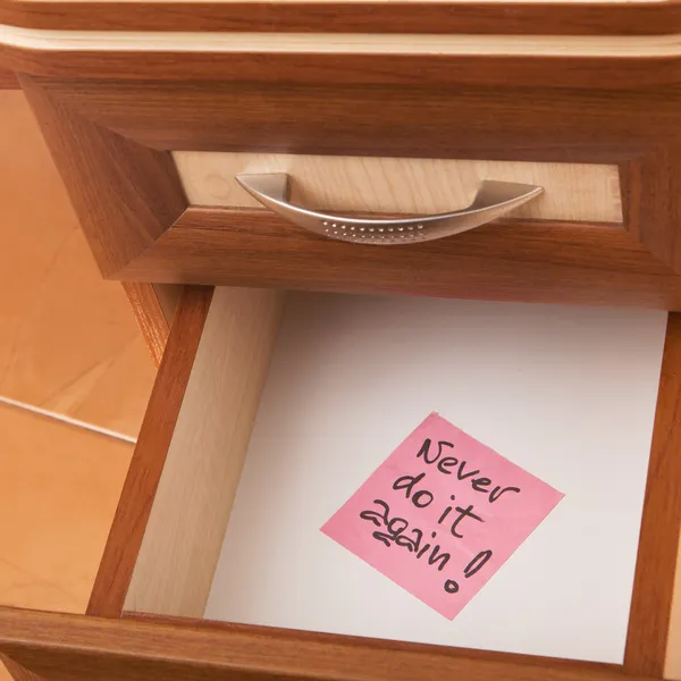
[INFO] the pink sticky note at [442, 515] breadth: 8.1 cm
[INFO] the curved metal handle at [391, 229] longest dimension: 11.4 cm
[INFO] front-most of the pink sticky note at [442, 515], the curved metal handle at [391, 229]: The curved metal handle
